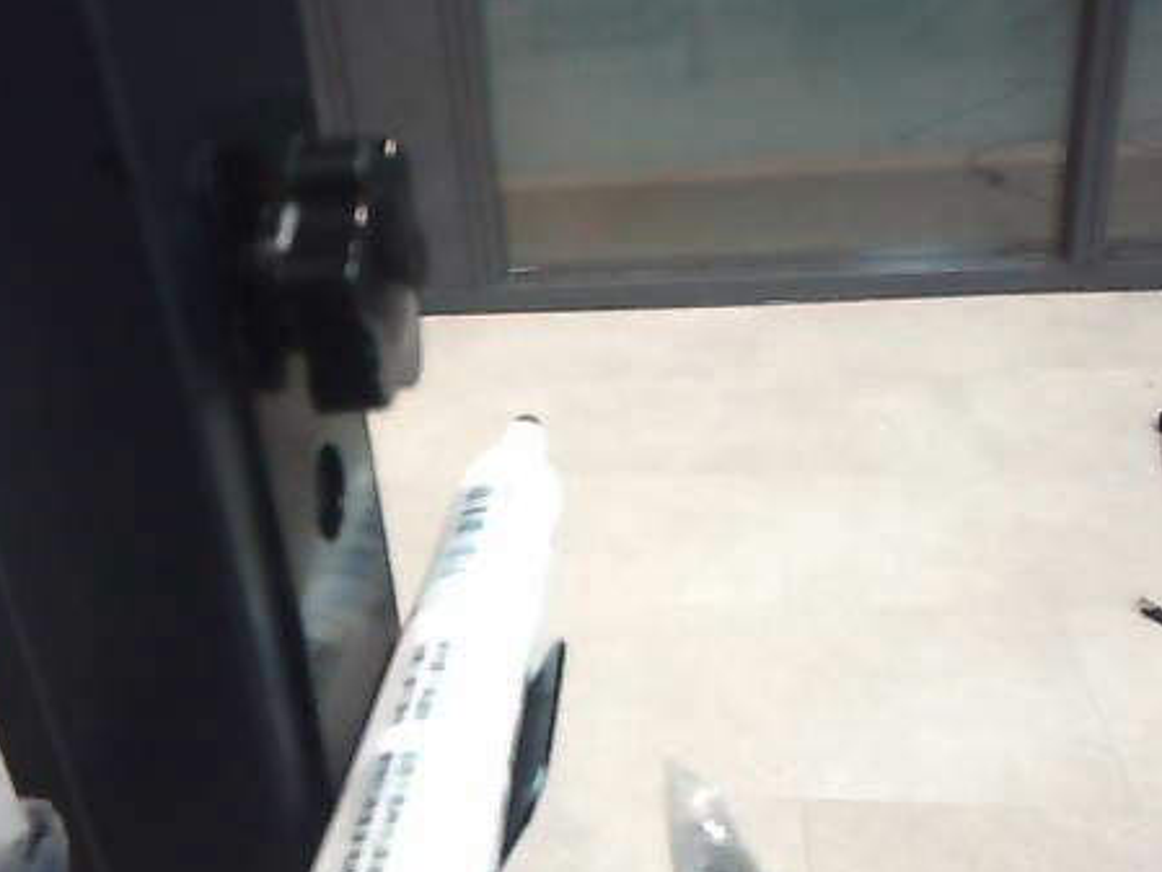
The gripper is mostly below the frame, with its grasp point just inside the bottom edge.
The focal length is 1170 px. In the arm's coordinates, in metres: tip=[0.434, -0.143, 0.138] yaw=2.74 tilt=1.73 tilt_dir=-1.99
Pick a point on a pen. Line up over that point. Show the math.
Pen: at (443, 751)
Spot straight below the gripper: (371, 845)
Offset right in the picture ≈ 0.005 m
Offset up in the picture ≈ 0.011 m
Picture right, in the arm's axes = (cos(yaw), sin(yaw)) = (cos(2.74), sin(2.74)) = (-0.920, 0.391)
Picture up, in the arm's axes = (-sin(yaw), cos(yaw)) = (-0.391, -0.920)
Move = offset right × picture right + offset up × picture up = 0.005 × (-0.920, 0.391) + 0.011 × (-0.391, -0.920) = (-0.009, -0.008) m
New position = tip + move = (0.434, -0.143) + (-0.009, -0.008) = (0.425, -0.151) m
Distance to move = √((-0.009)² + (-0.008)²) = 0.012 m
Lined up already (within 0.02 m)? 0.012 < 0.02, so yes
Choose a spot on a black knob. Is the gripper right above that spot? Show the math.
Black knob: at (324, 262)
Spot straight below the gripper: (371, 845)
Offset right in the picture ≈ 0.001 m
Offset up in the picture ≈ 0.009 m
Picture right, in the arm's axes = (cos(yaw), sin(yaw)) = (cos(2.74), sin(2.74)) = (-0.920, 0.391)
Picture up, in the arm's axes = (-sin(yaw), cos(yaw)) = (-0.391, -0.920)
Move = offset right × picture right + offset up × picture up = 0.001 × (-0.920, 0.391) + 0.009 × (-0.391, -0.920) = (-0.004, -0.008) m
New position = tip + move = (0.434, -0.143) + (-0.004, -0.008) = (0.430, -0.151) m
Distance to move = √((-0.004)² + (-0.008)²) = 0.009 m
Lined up (within 0.02 m)? 0.009 < 0.02, so yes
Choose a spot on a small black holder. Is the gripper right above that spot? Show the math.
Small black holder: at (537, 751)
Spot straight below the gripper: (371, 845)
Offset right in the picture ≈ 0.014 m
Offset up in the picture ≈ 0.016 m
Picture right, in the arm's axes = (cos(yaw), sin(yaw)) = (cos(2.74), sin(2.74)) = (-0.920, 0.391)
Picture up, in the arm's axes = (-sin(yaw), cos(yaw)) = (-0.391, -0.920)
Move = offset right × picture right + offset up × picture up = 0.014 × (-0.920, 0.391) + 0.016 × (-0.391, -0.920) = (-0.019, -0.009) m
New position = tip + move = (0.434, -0.143) + (-0.019, -0.009) = (0.415, -0.152) m
Distance to move = √((-0.019)² + (-0.009)²) = 0.021 m
Lined up (within 0.02 m)? 0.021 ≥ 0.02, so no
